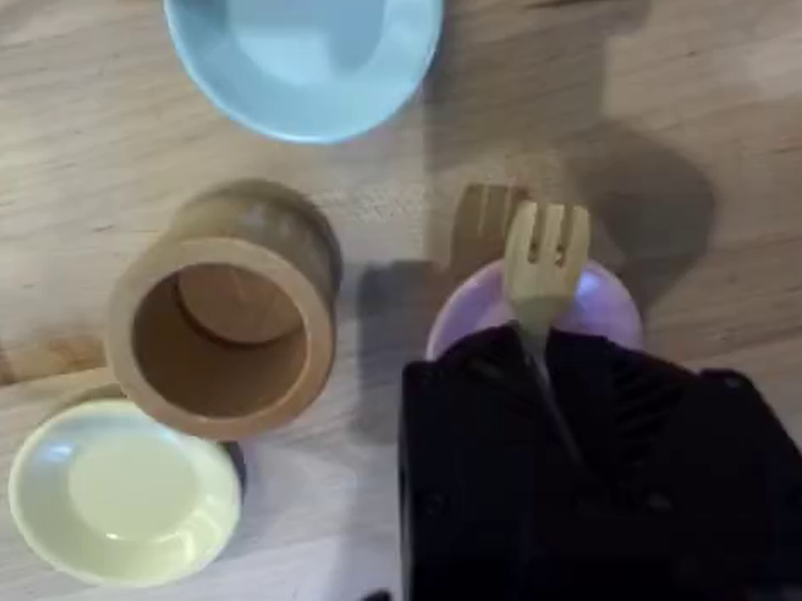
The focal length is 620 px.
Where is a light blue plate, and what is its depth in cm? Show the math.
Pixel: (304, 54)
Opposite edges: (182, 62), (428, 62)
Size in pixels = 428 - 182 = 246 px
True size: about 7.1 cm
Depth = focal length * true size / size in pixels = 620 * 7.1 / 246 = 17.9 cm
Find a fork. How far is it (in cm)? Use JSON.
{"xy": [550, 229], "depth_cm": 19.0}
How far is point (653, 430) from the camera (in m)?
0.146
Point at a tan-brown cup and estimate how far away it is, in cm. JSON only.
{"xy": [220, 303], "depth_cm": 20.6}
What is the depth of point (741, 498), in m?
0.119
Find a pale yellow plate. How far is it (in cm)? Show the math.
Pixel: (126, 495)
Opposite edges: (19, 450), (221, 547)
Size in pixels = sqrt((221 - 19)^2 + (547 - 450)^2) = 224 px
True size: about 7.9 cm
Depth = focal length * true size / size in pixels = 620 * 7.9 / 224 = 21.9 cm
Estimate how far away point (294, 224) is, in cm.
19.1
